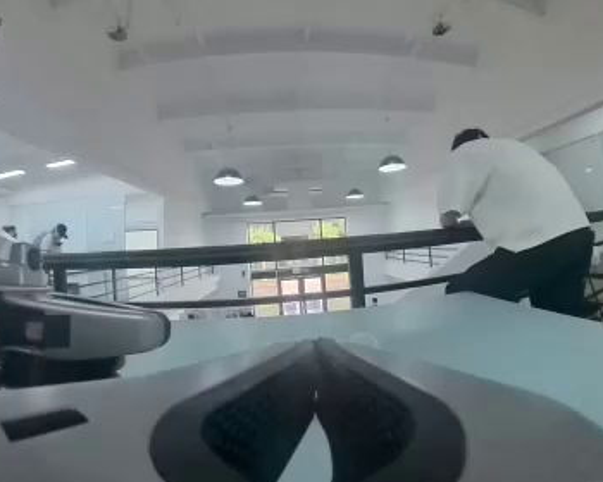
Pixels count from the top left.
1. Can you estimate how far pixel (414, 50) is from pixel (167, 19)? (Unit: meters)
Approximately 3.371 m.
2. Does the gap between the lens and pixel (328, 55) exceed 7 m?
no
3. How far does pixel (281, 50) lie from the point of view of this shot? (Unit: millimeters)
Its depth is about 2986 mm.
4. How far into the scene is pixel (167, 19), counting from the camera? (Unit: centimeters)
The depth is 232.9 cm.
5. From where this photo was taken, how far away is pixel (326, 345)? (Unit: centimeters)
11.0 cm, roughly.
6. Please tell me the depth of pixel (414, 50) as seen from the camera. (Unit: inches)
116.0 in from the camera.
